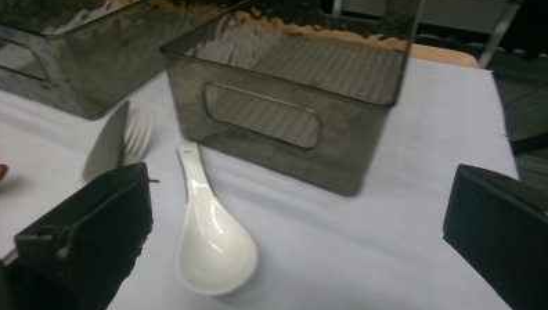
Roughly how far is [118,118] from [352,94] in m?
0.218

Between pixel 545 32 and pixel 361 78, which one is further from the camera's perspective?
pixel 545 32

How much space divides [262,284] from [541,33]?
2124 millimetres

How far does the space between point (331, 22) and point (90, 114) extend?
30.9 centimetres

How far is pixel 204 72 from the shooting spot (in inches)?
7.54

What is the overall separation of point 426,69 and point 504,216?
1.072 feet

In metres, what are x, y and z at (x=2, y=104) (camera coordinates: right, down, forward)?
(-0.259, -0.048, 0.278)

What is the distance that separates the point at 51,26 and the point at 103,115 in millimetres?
172

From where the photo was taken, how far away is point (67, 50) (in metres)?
0.221

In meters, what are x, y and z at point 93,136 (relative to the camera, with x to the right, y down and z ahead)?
(-0.153, -0.016, 0.250)

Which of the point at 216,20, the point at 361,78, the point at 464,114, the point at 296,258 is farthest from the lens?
the point at 361,78

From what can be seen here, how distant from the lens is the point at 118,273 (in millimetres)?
68

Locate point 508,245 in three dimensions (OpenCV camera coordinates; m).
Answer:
(0.053, 0.021, 0.069)

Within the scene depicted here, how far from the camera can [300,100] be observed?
0.174m

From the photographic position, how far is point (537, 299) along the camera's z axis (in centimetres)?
6.3

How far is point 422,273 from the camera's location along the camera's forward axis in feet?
0.564

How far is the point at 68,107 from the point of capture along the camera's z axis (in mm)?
263

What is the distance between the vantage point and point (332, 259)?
176 mm

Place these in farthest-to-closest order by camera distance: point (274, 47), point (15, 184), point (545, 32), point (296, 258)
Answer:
point (545, 32)
point (274, 47)
point (15, 184)
point (296, 258)

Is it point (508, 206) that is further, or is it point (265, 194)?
point (265, 194)

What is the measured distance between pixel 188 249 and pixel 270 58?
25.6 centimetres

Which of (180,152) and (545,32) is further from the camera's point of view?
(545,32)

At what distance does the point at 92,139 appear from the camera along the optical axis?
0.247 m
